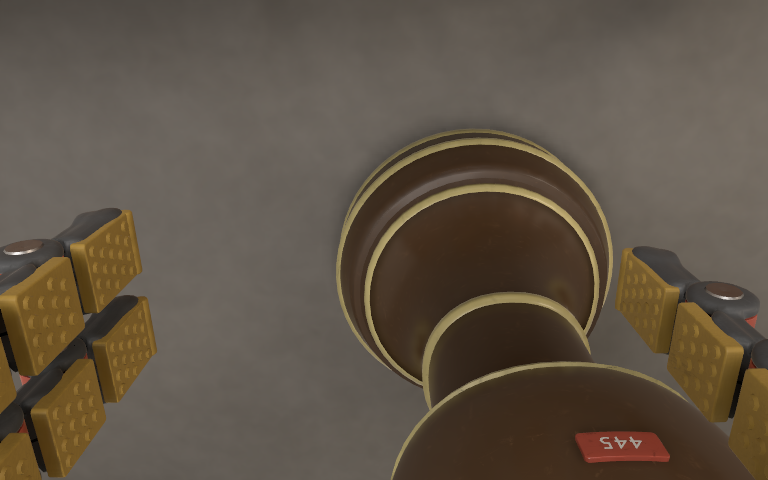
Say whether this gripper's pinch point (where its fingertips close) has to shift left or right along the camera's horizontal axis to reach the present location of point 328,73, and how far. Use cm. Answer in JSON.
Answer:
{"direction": "left", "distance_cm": 10.6}

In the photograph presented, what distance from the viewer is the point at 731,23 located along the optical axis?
1121 mm

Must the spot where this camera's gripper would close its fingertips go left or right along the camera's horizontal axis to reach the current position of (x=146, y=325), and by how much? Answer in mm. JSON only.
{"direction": "left", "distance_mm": 66}

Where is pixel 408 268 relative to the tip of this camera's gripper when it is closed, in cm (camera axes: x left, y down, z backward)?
(-4.3, 3.8, -84.8)

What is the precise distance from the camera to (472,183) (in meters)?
1.02

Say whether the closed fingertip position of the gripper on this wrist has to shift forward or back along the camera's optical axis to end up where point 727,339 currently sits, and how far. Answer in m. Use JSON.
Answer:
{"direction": "back", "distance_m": 0.050}

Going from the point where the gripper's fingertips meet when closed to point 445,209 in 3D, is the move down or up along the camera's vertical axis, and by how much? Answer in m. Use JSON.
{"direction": "up", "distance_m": 0.063}

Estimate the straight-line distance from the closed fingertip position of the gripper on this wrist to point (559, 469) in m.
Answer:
0.32

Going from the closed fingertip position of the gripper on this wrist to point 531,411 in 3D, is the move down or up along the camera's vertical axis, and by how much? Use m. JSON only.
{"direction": "down", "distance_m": 0.130}

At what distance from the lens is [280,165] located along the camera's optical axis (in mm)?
1221

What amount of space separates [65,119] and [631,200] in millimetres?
1164

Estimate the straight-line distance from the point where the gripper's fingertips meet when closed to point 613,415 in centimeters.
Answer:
37.8

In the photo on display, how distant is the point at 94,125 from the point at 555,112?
3.012 feet

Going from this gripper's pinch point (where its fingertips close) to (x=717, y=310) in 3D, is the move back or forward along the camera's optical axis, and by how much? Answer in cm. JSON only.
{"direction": "back", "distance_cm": 3.9}

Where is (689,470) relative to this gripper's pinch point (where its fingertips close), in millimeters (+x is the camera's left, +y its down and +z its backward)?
(-215, 150, -249)

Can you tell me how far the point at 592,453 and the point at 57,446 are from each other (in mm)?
386

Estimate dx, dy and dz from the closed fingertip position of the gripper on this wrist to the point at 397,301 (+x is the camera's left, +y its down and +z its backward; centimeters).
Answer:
(-2.4, 9.6, -87.1)

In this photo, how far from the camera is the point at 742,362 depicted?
0.12 meters

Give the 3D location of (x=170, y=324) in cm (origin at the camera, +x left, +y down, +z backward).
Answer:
(48.6, 19.2, -135.7)

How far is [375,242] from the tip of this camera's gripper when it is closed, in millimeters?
899
